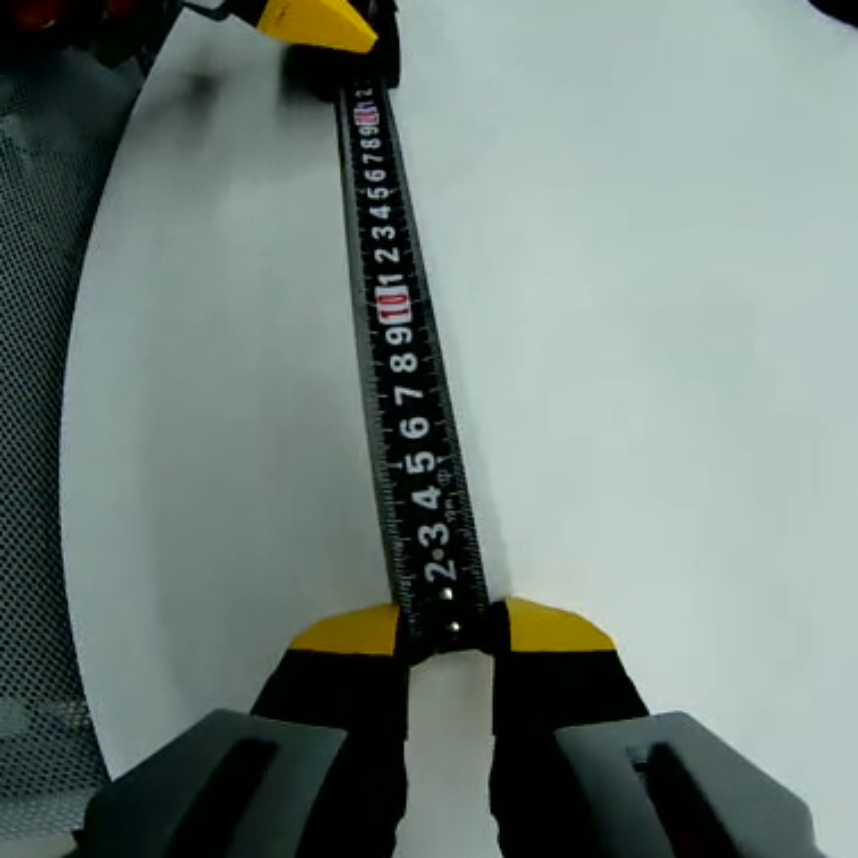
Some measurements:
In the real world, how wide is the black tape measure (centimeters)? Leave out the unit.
2.2
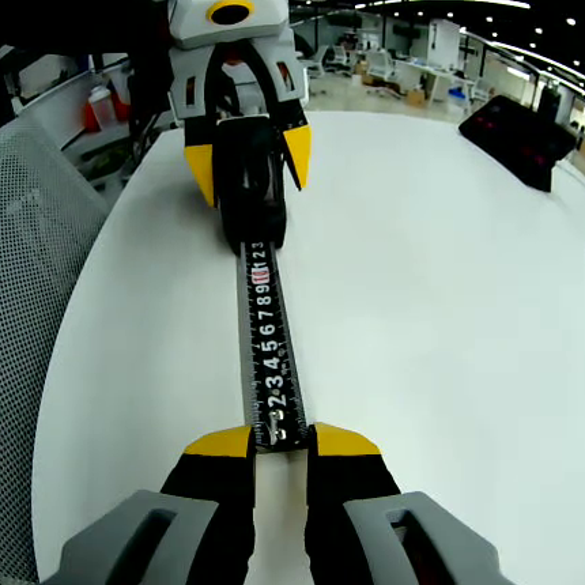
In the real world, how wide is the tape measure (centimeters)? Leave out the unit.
2.5
